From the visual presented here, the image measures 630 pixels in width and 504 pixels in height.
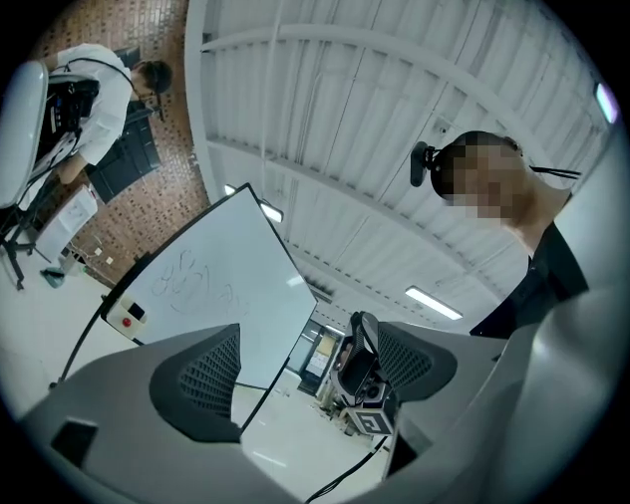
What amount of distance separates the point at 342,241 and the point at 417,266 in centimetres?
126.9

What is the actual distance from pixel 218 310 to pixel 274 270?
16.22 inches

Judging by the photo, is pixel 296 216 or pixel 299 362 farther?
pixel 299 362

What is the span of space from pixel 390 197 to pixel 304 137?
1.22 metres

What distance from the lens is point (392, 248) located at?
2.09 m

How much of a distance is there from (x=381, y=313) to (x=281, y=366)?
320.3 cm

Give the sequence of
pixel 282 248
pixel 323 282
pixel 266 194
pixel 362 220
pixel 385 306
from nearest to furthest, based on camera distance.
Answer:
pixel 282 248
pixel 362 220
pixel 266 194
pixel 385 306
pixel 323 282

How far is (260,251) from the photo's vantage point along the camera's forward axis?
846 mm

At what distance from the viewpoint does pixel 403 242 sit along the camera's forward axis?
193.4cm

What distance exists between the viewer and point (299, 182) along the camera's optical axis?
2.02 metres

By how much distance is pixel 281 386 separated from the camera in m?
3.62

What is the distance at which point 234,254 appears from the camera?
0.71 metres

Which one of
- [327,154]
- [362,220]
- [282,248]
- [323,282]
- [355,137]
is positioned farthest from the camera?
[323,282]

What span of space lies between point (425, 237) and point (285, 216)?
222.1 centimetres

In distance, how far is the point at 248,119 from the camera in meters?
1.53

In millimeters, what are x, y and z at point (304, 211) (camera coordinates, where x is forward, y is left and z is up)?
(2384, 170, 659)

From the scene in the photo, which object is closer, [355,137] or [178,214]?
[355,137]

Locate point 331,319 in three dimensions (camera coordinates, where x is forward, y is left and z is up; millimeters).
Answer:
(5423, -630, -2563)

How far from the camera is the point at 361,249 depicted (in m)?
2.40

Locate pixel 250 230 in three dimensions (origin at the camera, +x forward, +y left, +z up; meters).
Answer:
(0.779, 0.353, 0.118)

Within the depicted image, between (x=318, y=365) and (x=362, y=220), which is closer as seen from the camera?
(x=362, y=220)

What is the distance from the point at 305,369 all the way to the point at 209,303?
607.4 cm

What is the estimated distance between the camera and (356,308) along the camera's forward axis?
3.93 meters
